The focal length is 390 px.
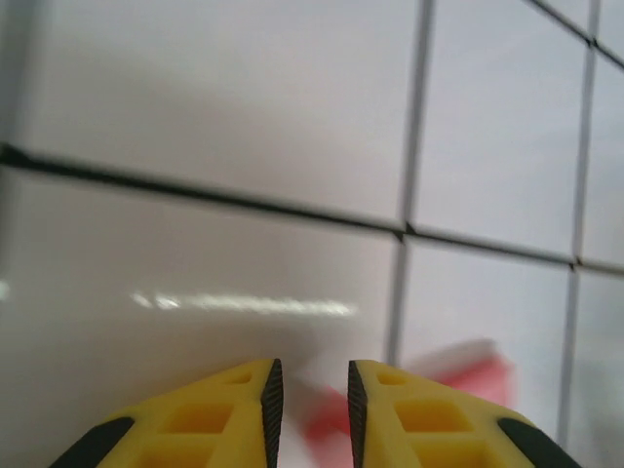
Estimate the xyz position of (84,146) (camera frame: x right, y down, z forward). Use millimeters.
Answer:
(-46, -18, 77)

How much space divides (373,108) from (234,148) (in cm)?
4.5

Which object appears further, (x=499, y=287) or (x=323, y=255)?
(x=499, y=287)

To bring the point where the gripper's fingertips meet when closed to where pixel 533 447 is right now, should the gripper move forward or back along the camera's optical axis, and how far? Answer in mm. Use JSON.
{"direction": "back", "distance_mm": 38}

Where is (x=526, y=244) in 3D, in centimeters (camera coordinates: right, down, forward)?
(8.4, 0.3, 14.9)

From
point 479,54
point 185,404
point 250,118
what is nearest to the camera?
point 185,404

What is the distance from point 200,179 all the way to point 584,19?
0.612ft

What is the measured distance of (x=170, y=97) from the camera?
8.5 centimetres

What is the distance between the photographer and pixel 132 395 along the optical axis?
0.082 m

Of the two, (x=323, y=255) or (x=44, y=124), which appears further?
(x=323, y=255)

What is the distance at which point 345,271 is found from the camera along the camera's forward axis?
0.355ft

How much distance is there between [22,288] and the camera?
72 millimetres

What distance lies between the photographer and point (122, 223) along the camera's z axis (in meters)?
0.081

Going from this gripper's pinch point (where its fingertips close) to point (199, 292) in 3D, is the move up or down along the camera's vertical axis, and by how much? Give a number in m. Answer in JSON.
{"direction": "up", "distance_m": 0.021}

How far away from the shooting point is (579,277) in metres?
0.168

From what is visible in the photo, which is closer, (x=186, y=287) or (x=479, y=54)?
(x=186, y=287)

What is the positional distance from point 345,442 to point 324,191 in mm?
71

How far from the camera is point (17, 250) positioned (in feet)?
0.236

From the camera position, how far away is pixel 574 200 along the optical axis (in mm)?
166

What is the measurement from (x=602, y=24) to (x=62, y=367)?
24.3 cm

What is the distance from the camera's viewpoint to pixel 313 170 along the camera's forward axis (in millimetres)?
103

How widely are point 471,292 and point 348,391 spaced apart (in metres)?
0.058

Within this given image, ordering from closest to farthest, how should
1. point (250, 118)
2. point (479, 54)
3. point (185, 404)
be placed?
1. point (185, 404)
2. point (250, 118)
3. point (479, 54)

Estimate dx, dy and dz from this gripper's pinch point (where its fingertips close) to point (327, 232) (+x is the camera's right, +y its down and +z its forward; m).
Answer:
(0.003, -0.035, 0.011)

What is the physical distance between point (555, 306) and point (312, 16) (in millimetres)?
146

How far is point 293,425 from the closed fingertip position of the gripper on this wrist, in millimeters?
18

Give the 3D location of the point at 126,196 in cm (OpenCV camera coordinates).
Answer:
(-3.9, -0.8, 8.1)
